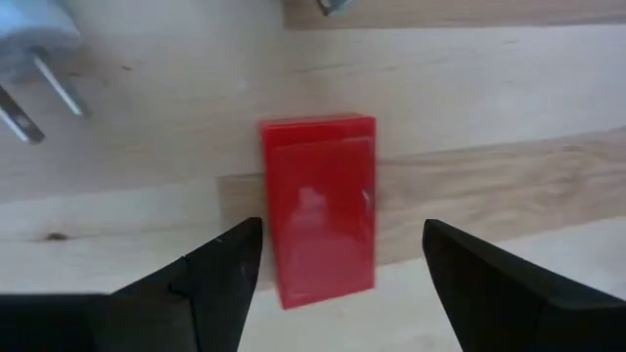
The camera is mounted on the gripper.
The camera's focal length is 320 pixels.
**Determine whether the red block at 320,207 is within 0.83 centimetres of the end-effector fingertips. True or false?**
false

